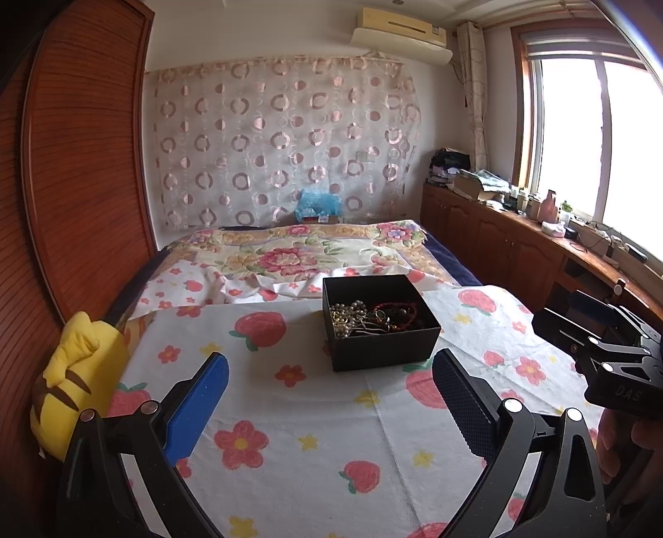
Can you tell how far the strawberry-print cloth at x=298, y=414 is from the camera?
I'd say 0.24 m.
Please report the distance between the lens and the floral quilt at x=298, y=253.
It's roughly 1.22 m from the lens.
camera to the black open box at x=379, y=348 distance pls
0.27 m from the camera.
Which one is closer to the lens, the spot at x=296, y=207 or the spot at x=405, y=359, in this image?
That's the spot at x=405, y=359.
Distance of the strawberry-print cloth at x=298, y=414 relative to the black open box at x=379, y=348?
It's about 0.11 m.
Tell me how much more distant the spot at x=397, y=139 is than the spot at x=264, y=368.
Around 1.59 m deeper.
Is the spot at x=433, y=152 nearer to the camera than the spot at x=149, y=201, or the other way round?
the spot at x=149, y=201
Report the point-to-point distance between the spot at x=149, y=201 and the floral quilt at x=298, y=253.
I'd say 1.62 m.
